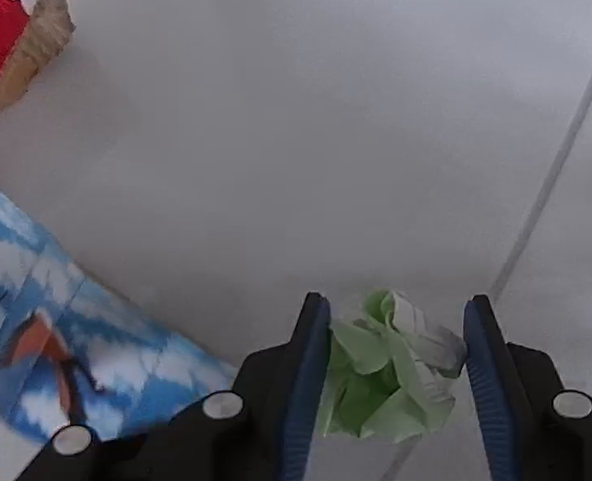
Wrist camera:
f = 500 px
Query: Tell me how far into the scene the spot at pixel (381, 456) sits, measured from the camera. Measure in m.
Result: Around 0.143 m
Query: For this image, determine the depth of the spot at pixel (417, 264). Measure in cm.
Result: Around 15.9 cm
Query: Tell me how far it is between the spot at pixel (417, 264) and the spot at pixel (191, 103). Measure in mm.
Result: Around 101 mm
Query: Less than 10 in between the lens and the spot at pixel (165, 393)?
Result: Yes
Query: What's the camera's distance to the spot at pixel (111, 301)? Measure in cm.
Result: Around 12.0 cm
